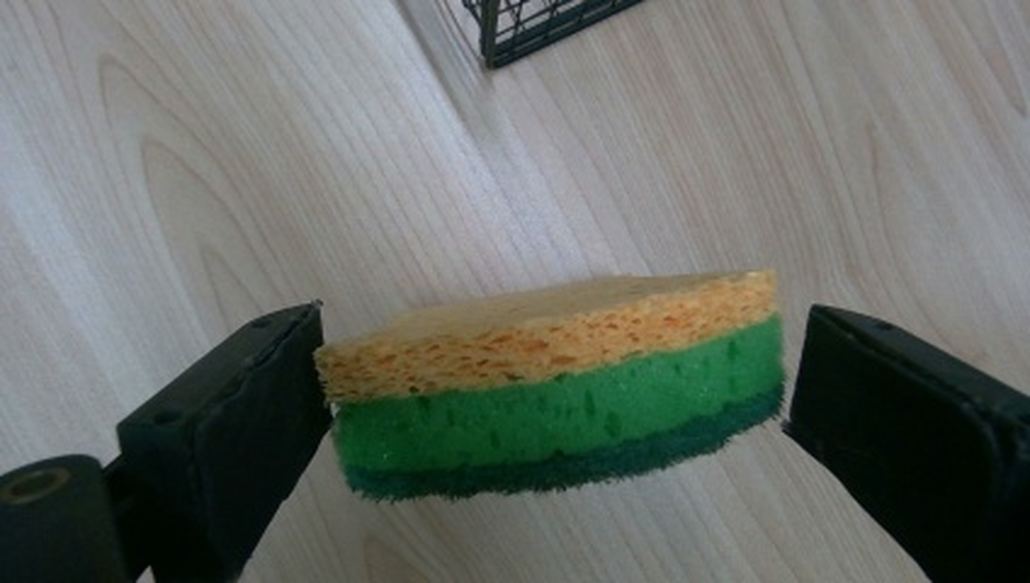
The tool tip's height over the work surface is 0.07 m.
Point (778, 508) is 0.00 m above the work surface.
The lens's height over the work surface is 0.18 m.
